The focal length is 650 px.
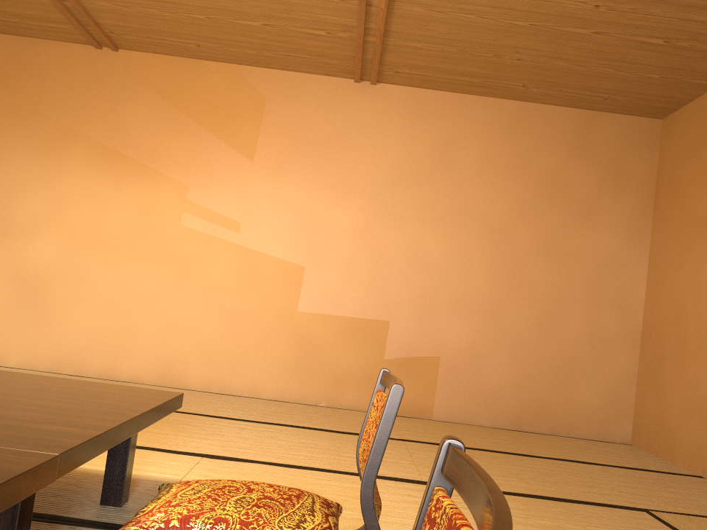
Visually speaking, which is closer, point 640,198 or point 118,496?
point 118,496

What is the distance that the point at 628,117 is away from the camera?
5015 mm

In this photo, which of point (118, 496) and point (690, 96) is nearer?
point (118, 496)

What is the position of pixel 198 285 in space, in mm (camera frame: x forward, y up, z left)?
(4855, -157, 1167)

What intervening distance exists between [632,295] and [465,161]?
1.63 metres

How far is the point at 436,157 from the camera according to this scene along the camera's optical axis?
195 inches

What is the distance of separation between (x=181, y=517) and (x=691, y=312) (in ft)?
12.3

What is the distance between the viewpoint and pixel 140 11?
4260 mm

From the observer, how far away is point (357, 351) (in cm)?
484

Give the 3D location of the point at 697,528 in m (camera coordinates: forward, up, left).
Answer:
(2.65, -1.09, -1.43)

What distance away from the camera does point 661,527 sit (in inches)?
103

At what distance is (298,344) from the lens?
4833 millimetres

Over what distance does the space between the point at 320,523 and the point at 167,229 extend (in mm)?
3584

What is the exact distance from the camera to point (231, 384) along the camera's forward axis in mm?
4803

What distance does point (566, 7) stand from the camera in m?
3.53

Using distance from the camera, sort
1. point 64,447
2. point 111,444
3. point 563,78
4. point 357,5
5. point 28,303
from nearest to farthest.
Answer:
1. point 64,447
2. point 111,444
3. point 357,5
4. point 563,78
5. point 28,303

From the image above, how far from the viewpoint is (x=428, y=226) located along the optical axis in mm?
4919

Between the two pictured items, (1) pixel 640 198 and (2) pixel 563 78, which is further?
(1) pixel 640 198

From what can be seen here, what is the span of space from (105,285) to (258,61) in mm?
2038

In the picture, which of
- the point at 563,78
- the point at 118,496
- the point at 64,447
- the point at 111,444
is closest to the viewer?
the point at 64,447

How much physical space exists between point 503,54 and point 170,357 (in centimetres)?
317

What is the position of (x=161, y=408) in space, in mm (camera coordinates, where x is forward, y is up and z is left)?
(1964, -439, 587)

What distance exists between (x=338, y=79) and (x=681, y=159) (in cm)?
257
